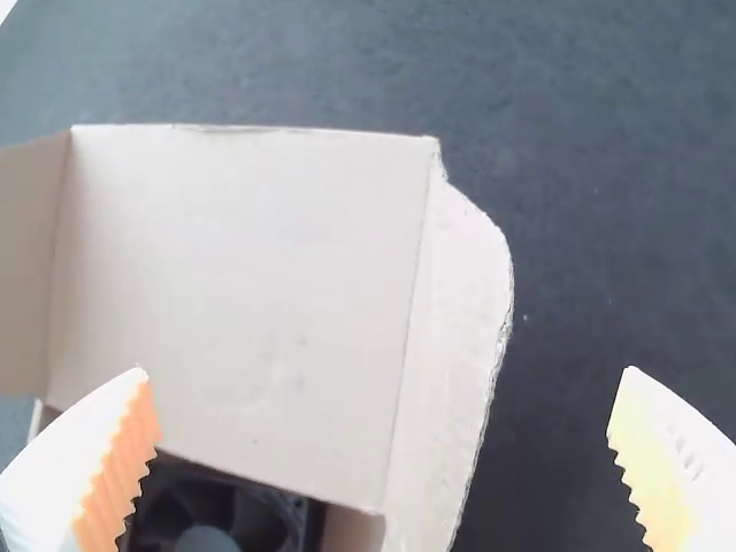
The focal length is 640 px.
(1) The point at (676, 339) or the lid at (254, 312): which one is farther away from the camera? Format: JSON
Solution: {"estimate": "point at (676, 339)"}
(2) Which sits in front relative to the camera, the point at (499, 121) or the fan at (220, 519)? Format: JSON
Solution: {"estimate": "fan at (220, 519)"}
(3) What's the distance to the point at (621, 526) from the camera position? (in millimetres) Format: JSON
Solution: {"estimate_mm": 264}
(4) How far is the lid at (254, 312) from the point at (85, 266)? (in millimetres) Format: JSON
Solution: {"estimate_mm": 83}
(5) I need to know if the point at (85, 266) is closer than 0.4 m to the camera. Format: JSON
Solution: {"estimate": true}
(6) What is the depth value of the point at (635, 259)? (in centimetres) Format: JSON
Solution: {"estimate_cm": 31.0}
